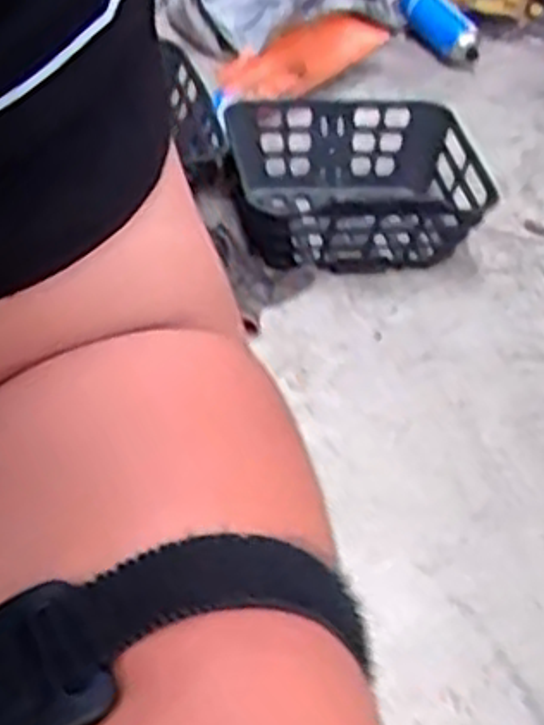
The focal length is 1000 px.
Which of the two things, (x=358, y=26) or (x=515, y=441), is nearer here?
(x=515, y=441)

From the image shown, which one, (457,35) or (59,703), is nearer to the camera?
(59,703)

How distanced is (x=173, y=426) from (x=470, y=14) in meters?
1.454

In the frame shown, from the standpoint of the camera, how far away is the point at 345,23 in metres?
1.565

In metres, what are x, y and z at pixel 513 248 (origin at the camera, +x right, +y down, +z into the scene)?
(0.303, -0.137, 1.305)

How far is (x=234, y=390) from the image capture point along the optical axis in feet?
0.834

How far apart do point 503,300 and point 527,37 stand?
2.047 ft

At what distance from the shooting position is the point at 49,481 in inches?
9.25

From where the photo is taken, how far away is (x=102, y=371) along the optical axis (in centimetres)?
24.1

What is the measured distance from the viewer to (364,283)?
1260 millimetres

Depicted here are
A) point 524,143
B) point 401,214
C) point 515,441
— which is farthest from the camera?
point 524,143

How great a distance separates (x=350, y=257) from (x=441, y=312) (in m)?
0.142

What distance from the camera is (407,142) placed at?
1335 mm

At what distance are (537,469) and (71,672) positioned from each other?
3.115 ft

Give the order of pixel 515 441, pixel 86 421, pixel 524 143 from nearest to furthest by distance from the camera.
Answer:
1. pixel 86 421
2. pixel 515 441
3. pixel 524 143

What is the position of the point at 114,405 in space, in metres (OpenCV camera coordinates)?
(-0.038, 0.011, 0.238)

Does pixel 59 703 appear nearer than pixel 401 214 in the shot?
Yes

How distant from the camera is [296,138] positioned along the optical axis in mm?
1357

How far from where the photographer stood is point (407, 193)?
1318mm

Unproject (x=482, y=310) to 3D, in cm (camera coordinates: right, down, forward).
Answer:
(24.4, -5.6, 118.9)

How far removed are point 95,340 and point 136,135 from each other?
0.164 feet

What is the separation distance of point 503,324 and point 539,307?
0.048m

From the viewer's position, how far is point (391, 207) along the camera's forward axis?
130.9 cm
